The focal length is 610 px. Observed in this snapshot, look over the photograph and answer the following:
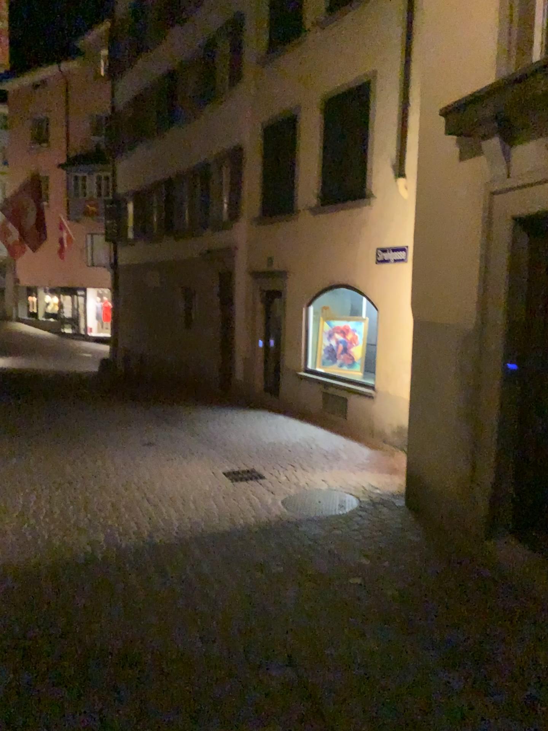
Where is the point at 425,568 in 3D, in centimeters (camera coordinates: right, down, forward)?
(102, 141, 410)

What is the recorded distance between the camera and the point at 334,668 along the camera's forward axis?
9.48 ft

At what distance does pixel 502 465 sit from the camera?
14.7ft

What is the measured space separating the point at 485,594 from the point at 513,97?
3.04 m

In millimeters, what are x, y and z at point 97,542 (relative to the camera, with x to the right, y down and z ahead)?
(-1281, 1348, 4449)

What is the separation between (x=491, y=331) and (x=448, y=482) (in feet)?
4.12

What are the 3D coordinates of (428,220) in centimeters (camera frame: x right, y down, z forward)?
(124, -110, 487)

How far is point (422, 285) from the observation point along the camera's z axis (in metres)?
4.91

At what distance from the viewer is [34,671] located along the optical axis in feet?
9.36

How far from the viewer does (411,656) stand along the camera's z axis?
9.84 feet

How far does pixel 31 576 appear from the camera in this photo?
12.7 feet

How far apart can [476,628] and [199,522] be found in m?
2.29

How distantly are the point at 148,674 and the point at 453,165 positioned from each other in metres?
3.99

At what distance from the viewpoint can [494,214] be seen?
4.30 metres

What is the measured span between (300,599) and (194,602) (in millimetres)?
623

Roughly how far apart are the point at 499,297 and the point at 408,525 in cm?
196

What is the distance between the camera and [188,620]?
11.1 feet

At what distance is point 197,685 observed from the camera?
2.73m
